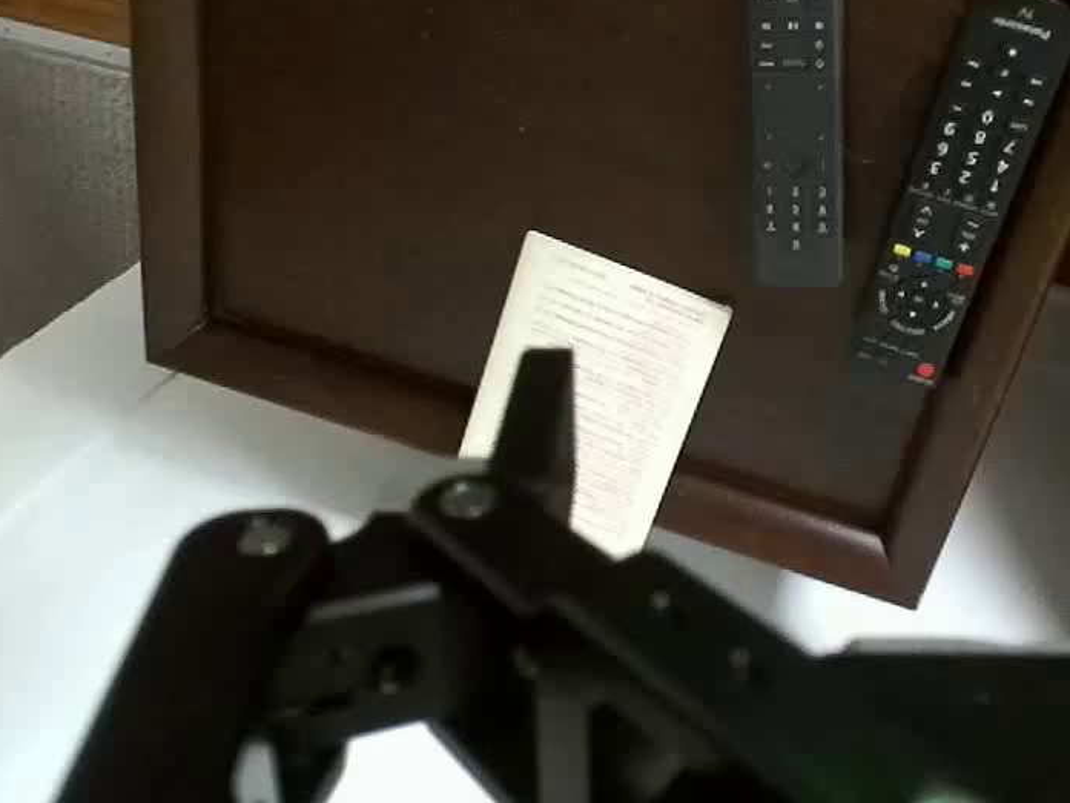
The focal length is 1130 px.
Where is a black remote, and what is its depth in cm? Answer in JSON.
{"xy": [800, 114], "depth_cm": 54.6}
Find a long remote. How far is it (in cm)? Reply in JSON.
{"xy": [964, 186], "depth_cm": 53.6}
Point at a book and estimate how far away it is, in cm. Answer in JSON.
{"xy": [647, 375], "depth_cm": 64.3}
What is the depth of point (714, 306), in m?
0.625
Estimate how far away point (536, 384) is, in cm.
14.3
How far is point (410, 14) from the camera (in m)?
0.599
